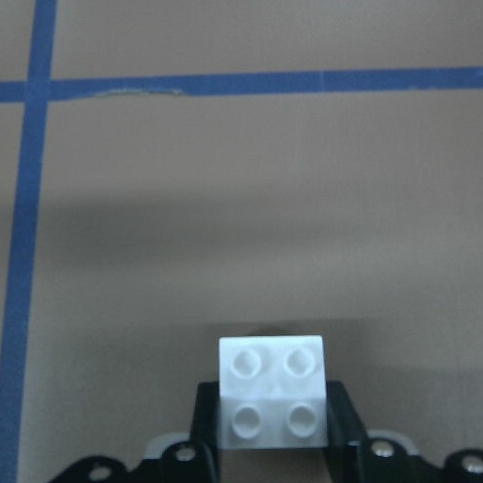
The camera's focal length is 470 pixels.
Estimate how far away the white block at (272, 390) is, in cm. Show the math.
Real size: about 3.2 cm
Opposite edges: (272, 337), (272, 447)
Apparent size = 447 - 337 = 110 px
Distance = focal length * real size / apparent size = 470 * 3.2 / 110 = 13.7 cm
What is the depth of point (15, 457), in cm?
16.6
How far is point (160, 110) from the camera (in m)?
0.19
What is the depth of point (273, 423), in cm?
13.8
